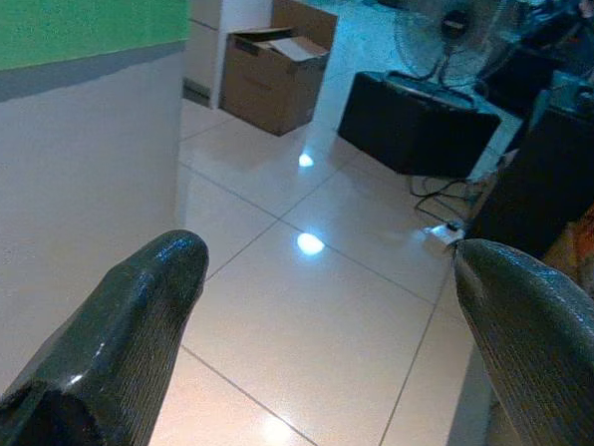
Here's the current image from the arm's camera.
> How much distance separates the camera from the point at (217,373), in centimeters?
82.7 centimeters, roughly.
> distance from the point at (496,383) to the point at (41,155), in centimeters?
Estimated: 49.4 centimeters.
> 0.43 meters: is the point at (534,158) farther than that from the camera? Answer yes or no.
Yes
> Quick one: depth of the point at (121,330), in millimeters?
Around 64 millimeters.
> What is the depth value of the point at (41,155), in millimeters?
The point at (41,155) sits about 440 millimeters away.
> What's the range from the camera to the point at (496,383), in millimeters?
I'd estimate 85 millimeters.
